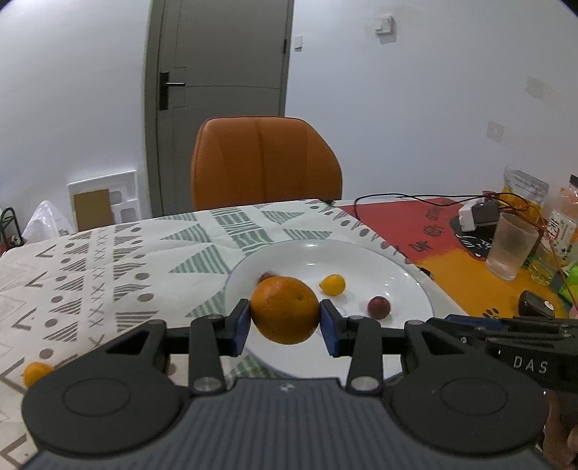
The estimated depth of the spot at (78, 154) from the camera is 1169 mm.
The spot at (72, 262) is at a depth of 306 mm.
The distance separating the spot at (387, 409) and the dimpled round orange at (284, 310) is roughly 81 mm.
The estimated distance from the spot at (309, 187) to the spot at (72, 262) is 692 mm.
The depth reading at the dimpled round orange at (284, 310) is 127 mm.
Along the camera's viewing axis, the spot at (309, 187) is 840 mm out.
